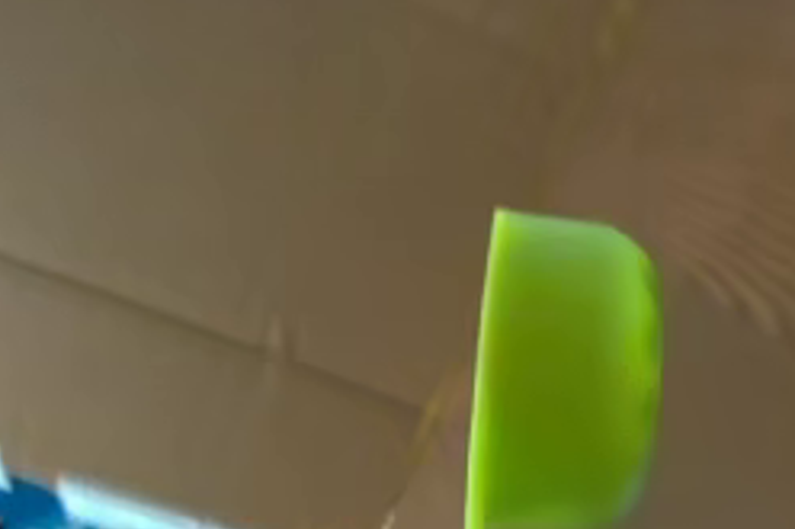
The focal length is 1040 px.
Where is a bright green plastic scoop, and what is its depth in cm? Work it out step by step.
Pixel: (569, 306)
Edge pixels: (469, 449), (645, 464)
Size in the image = sqrt((645 - 469)^2 + (464 - 449)^2) = 177 px
Actual size ≈ 2.1 cm
Depth = focal length * actual size / size in the image = 1040 * 2.1 / 177 = 12.3 cm
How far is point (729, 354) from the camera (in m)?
0.607
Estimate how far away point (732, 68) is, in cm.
74.4
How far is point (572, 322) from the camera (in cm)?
12.1
